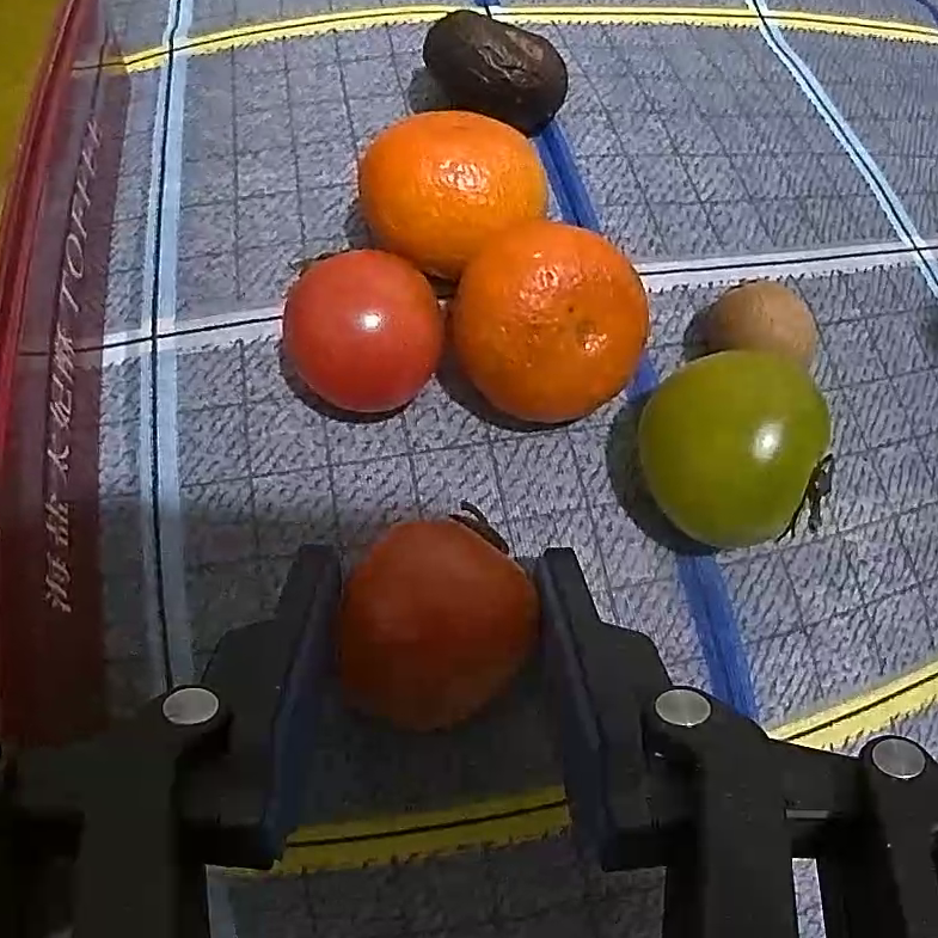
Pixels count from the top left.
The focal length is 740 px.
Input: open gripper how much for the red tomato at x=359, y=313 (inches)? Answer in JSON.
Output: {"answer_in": 1.2}
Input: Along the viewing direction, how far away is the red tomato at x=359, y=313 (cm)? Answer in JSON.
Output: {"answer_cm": 13.1}
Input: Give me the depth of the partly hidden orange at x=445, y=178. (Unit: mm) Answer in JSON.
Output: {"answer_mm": 141}
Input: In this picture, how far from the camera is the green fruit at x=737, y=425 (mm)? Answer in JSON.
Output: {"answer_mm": 116}
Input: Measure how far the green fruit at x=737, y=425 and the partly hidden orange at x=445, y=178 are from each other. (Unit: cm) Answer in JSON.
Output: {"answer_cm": 7.3}
